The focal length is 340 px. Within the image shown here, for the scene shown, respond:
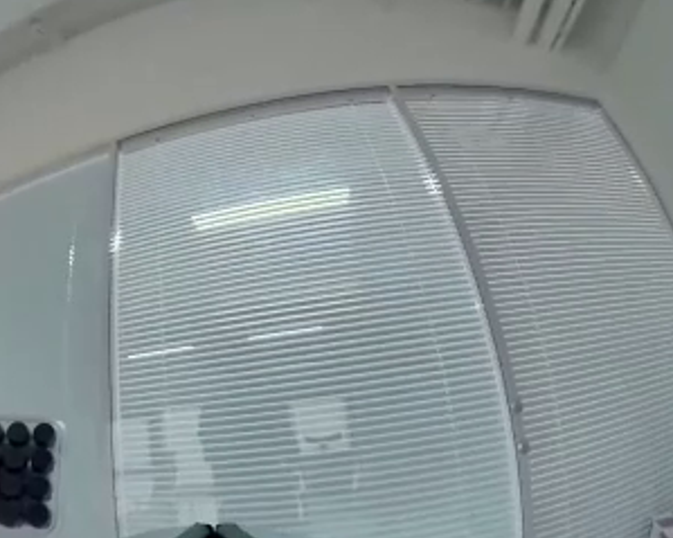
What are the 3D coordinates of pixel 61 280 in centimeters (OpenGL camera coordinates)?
(-83.6, 0.6, -83.7)

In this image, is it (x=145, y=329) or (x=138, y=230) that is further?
(x=138, y=230)

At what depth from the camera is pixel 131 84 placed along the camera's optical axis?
1213 millimetres

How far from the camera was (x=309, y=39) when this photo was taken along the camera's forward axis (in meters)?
1.363

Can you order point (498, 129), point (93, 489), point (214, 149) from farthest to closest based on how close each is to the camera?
point (498, 129) > point (214, 149) > point (93, 489)

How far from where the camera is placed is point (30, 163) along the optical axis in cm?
101.9

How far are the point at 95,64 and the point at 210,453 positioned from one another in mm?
1767

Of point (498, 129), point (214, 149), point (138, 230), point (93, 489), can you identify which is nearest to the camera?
point (93, 489)

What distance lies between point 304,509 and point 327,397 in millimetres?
276

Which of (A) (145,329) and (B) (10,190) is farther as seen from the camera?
(B) (10,190)

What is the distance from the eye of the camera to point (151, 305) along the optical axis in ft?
2.754

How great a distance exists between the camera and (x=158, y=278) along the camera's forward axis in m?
0.877

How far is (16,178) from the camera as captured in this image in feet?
3.223

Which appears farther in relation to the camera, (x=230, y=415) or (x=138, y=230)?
(x=138, y=230)

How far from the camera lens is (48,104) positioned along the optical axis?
1170 mm

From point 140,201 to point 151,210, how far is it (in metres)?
0.062

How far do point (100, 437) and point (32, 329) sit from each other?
17.02 inches

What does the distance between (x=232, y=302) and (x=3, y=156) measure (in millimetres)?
1299

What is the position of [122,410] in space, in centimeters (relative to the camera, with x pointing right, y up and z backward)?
(-54.1, -35.5, -70.0)

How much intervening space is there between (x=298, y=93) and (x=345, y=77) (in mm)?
194

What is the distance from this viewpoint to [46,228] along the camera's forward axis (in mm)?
912

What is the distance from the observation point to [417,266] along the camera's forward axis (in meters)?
0.971

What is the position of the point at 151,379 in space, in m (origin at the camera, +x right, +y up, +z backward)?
(-0.468, -0.275, -0.750)
